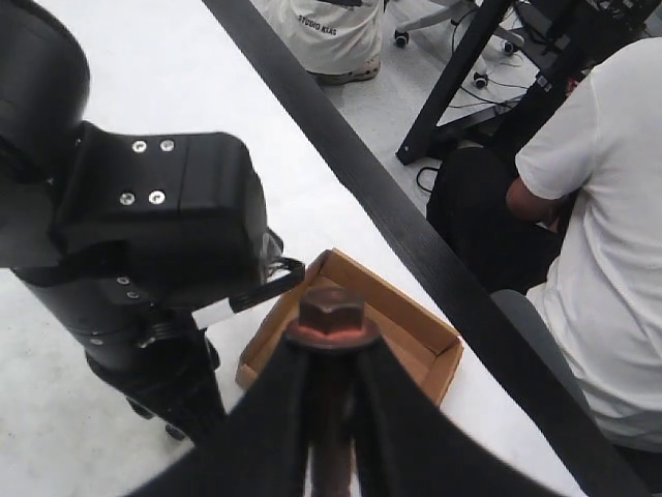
Estimate depth: the bolt at (331, 312). In millimetres, please. Digits only.
=> 103
distance camera the spot at (407, 103)
In millimetres, please. Digits only.
=> 1925
Identify whichever of the spot at (265, 347) and the spot at (154, 50) lies farther from the camera.
=> spot at (154, 50)
